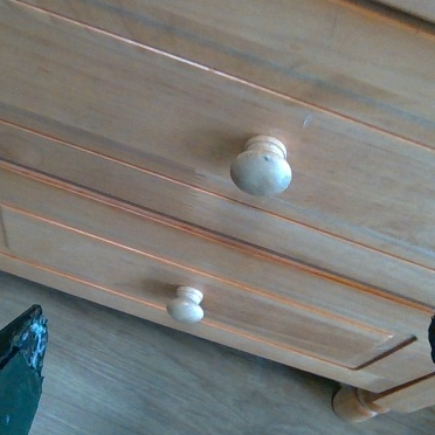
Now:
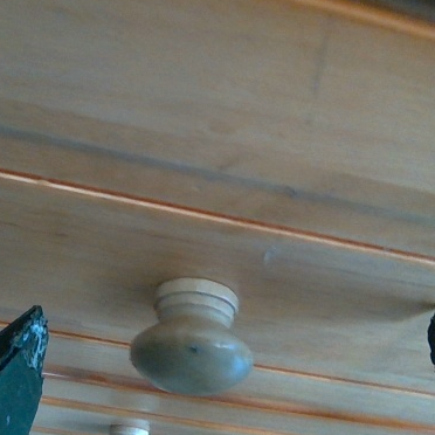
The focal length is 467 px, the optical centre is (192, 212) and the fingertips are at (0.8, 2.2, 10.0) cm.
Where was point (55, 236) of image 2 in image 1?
[205, 102]
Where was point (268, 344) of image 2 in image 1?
[298, 194]
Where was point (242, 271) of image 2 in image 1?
[291, 132]
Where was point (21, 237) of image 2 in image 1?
[188, 101]
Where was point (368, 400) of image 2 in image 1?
[355, 259]
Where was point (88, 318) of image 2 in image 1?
[201, 166]
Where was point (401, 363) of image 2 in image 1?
[373, 216]
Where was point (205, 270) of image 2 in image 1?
[273, 130]
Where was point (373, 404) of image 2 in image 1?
[358, 264]
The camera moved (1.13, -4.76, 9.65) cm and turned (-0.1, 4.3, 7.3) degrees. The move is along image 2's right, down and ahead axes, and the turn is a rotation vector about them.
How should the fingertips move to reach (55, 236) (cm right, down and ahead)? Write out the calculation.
In image 1: (205, 102)
Lens distortion: small
With the camera's turn undone = (205, 102) rotated by (0.1, -4.3, -7.3) degrees = (156, 102)
Shift in y = 102 - 236 = -134 px
Pixels from centre = 102 - 212 = -110 px
Depth = (focal length * move down - pixels from centre * move ahead) / shift = (467 * (-4.76) - (-110) * 9.65) / (-134) = (-2222.92 - (-1061.5)) / (-134) = -1161.42 / (-134) = 8.7 cm
Right of the camera = (x - centre x) * depth / focal length = (55 - 192) * 8.7 / 467 = -2.6 cm
Down from the camera = (y - centre y) * depth / focal length = (236 - 212) * 8.7 / 467 = 0.4 cm
Offset = (right, down, depth) - fingertips = (-2.6, 0.4, 8.7) - (0.8, 2.2, 10.0) = (-3.4, -1.8, -1.3) cm
Between the fingers? no
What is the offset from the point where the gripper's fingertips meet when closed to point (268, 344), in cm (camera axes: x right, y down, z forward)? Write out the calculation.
In image 1: (298, 194)
Lens distortion: small
With the camera's turn undone = (298, 194) rotated by (0.1, -4.3, -7.3) degrees = (259, 183)
Shift in y = 183 - 344 = -161 px
Pixels from centre = 183 - 212 = -29 px
Depth = (focal length * move down - pixels from centre * move ahead) / shift = (467 * (-4.76) - (-29) * 9.65) / (-161) = (-2222.92 - (-279.85)) / (-161) = -1943.07 / (-161) = 12.1 cm
Right of the camera = (x - centre x) * depth / focal length = (268 - 192) * 12.1 / 467 = 2.0 cm
Down from the camera = (y - centre y) * depth / focal length = (344 - 212) * 12.1 / 467 = 3.4 cm
Offset = (right, down, depth) - fingertips = (2.0, 3.4, 12.1) - (0.8, 2.2, 10.0) = (1.2, 1.2, 2.1) cm
Between the fingers? no
